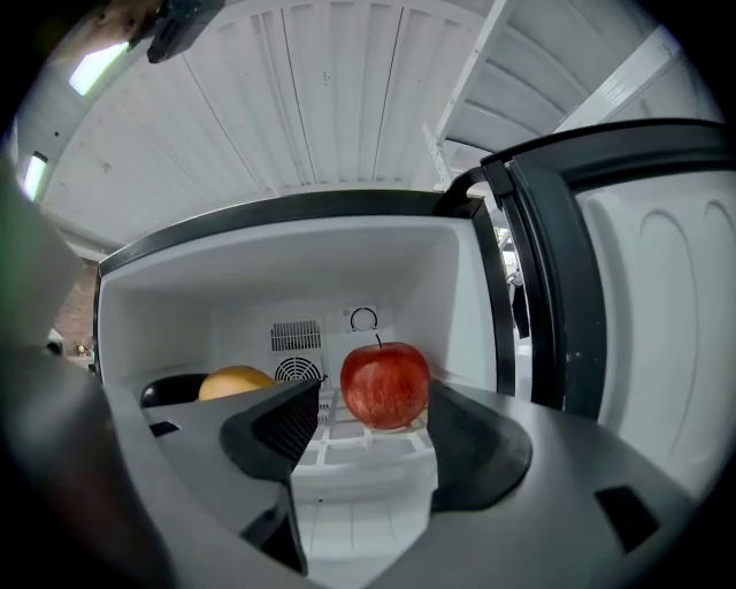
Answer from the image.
extra camera distance the spot at pixel (412,314) compared to the spot at pixel (409,392) (m): 0.081
the spot at pixel (283,394) camera range (m): 0.066
the spot at pixel (291,140) z distance from camera (m): 1.268
the spot at pixel (514,372) distance from viewpoint (m): 0.089
range to the spot at pixel (393,362) (m): 0.123
